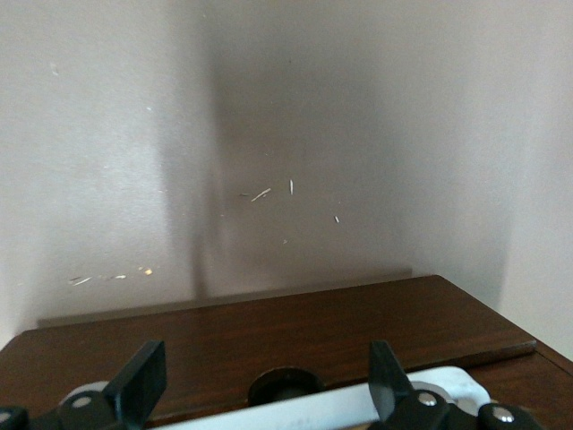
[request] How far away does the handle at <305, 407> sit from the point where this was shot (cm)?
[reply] 14 cm.
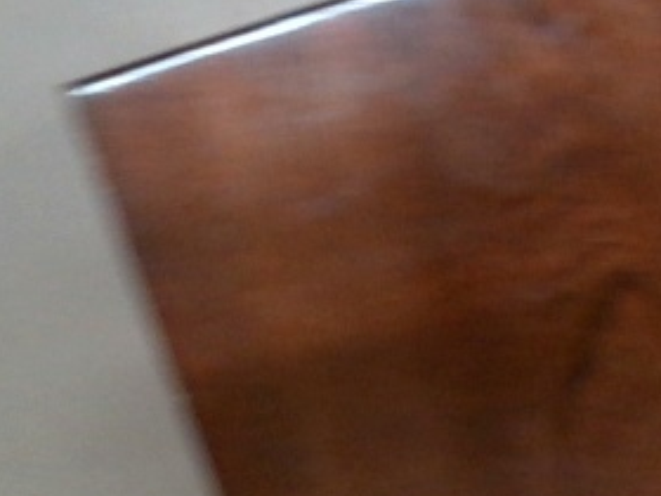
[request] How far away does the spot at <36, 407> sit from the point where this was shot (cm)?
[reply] 55 cm.
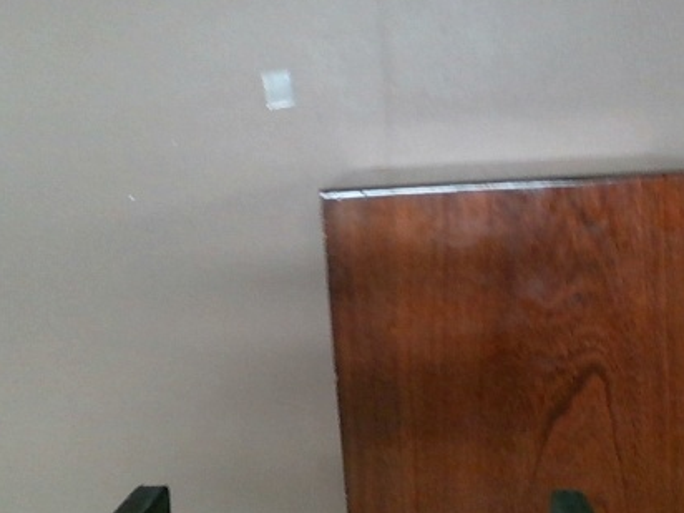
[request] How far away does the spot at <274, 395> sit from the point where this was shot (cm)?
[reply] 62 cm.
